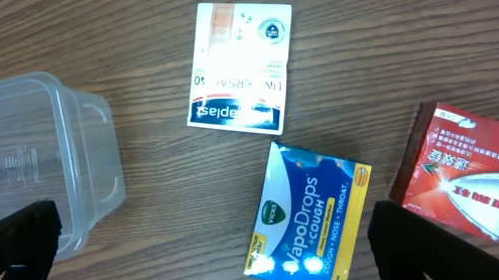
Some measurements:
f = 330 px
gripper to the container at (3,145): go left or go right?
Left.

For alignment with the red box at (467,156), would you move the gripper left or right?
Right.

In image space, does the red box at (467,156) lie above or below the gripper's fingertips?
Above.

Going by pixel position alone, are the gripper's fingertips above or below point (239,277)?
Above.

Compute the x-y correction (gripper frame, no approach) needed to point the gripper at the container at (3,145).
Left 0.223 m / down 0.118 m.

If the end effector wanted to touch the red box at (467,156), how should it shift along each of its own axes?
Right 0.193 m / down 0.070 m / forward 0.134 m.

